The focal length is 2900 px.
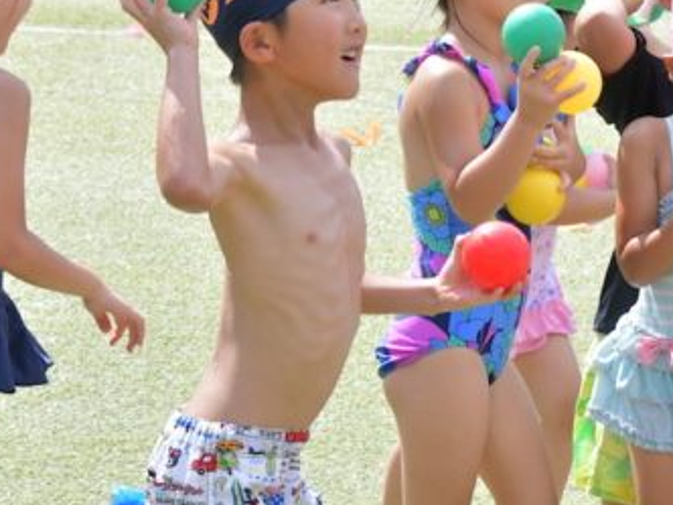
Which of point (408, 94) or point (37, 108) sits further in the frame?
point (37, 108)

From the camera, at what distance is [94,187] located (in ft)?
49.4

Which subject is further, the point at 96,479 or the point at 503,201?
the point at 96,479

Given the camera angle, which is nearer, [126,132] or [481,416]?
[481,416]

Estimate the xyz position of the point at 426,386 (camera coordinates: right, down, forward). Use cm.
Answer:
(19, 29, 622)

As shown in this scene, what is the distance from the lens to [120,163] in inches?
632

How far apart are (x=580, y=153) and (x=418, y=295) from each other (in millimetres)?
1494

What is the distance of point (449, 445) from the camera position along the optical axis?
614 centimetres

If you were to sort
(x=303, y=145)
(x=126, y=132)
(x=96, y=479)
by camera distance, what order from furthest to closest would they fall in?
(x=126, y=132), (x=96, y=479), (x=303, y=145)

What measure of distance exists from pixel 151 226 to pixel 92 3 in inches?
445

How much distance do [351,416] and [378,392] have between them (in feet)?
1.67

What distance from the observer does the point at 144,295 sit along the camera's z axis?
39.7ft

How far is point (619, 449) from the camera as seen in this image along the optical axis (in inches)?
262

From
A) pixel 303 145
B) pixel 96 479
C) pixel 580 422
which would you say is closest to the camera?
pixel 303 145

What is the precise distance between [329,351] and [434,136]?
85 cm

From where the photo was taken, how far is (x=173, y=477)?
5289 mm

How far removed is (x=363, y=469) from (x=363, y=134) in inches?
361

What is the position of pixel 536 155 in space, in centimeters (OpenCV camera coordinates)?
(43, -21, 627)

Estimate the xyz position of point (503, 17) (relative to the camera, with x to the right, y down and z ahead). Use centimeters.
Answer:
(38, -54, 658)

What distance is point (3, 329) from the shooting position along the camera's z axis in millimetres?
5838

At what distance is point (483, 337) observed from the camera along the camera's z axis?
249 inches

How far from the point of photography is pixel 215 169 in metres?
5.24

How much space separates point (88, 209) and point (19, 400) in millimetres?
4592
